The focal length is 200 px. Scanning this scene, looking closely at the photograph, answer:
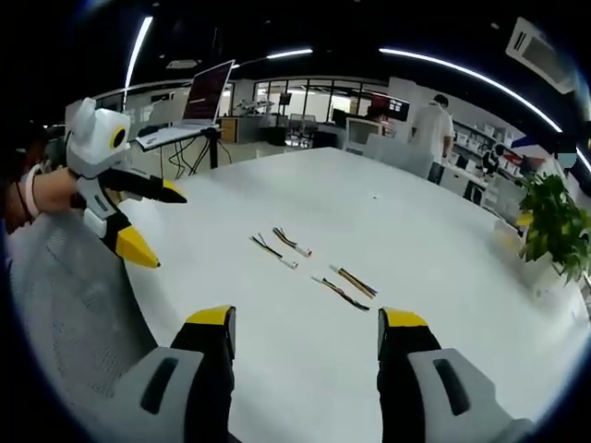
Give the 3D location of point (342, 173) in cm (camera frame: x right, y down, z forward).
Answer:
(15.4, -20.3, 72.4)

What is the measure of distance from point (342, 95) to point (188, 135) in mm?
5817

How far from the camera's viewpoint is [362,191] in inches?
23.14

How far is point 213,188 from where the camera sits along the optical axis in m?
0.49

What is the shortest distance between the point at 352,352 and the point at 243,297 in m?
0.15

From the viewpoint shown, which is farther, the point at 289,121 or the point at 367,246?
the point at 289,121

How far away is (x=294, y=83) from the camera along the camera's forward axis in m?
4.94

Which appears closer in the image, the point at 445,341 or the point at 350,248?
the point at 445,341

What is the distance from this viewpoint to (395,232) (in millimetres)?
403

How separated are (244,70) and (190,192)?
6.57 meters

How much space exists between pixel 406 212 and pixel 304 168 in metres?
0.40

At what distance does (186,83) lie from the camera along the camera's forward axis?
3.97 metres

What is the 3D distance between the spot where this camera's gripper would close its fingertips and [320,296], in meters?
0.12

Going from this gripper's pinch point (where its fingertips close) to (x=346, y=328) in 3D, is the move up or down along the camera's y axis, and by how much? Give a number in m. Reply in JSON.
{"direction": "down", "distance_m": 0.067}

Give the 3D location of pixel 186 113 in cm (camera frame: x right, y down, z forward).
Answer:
(-49.9, -49.0, 63.7)

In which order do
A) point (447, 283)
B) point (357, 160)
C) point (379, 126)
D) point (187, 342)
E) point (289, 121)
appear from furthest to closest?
1. point (289, 121)
2. point (379, 126)
3. point (357, 160)
4. point (447, 283)
5. point (187, 342)

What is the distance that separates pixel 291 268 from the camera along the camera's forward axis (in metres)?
0.28

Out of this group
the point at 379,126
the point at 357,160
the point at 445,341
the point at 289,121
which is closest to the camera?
the point at 445,341

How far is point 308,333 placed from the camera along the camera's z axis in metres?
0.20

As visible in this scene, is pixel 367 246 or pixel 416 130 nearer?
pixel 367 246

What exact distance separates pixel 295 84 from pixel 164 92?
13.692ft

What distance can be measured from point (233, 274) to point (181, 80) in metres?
6.65

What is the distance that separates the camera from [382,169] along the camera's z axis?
2.984ft

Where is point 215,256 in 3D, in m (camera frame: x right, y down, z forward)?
(-0.134, 0.047, 0.282)

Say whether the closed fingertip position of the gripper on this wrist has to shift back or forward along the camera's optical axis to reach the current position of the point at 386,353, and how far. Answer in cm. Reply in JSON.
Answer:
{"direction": "back", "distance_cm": 5.9}

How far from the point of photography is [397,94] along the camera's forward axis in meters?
3.99

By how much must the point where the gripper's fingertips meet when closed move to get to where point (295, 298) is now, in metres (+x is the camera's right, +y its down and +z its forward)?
(-0.019, 0.038, 0.111)
